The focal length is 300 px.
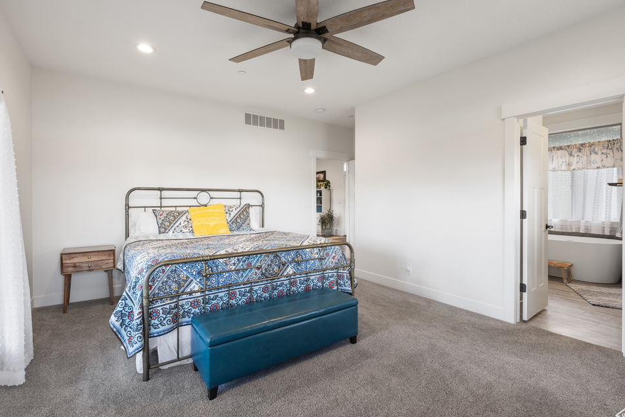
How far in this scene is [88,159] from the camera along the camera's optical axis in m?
3.51

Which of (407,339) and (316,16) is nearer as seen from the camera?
(316,16)

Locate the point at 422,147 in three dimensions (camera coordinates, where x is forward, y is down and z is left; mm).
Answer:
(3761, -753, -1366)

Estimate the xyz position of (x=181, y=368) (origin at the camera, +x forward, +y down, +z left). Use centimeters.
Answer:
(208, 112, 92)

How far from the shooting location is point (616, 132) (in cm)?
450

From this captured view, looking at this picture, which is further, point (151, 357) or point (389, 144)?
point (389, 144)

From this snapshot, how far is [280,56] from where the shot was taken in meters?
3.04

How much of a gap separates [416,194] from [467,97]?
1216 mm

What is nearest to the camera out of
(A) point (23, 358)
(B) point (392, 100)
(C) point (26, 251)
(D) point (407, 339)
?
(A) point (23, 358)

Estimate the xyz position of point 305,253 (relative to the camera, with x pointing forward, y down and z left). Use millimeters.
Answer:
(2626, 397, 63)

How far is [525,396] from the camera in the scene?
1.83 meters

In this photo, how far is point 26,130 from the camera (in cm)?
298

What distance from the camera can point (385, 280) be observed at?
4217 mm

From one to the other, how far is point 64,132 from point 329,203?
6719 mm

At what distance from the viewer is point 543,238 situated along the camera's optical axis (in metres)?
3.22

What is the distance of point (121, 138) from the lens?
12.1 ft

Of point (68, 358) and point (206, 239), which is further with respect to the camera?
point (206, 239)

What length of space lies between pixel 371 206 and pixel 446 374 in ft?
8.68

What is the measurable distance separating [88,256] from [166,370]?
183cm

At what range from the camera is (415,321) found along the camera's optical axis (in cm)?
296

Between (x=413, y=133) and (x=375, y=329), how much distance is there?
2450mm

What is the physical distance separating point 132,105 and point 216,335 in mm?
3348

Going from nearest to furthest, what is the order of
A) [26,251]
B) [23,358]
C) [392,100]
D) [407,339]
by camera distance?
1. [23,358]
2. [407,339]
3. [26,251]
4. [392,100]
